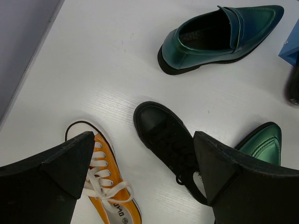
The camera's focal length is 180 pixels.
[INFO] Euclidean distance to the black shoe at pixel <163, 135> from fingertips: 19.7 cm
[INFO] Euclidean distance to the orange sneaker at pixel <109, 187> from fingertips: 20.1 cm
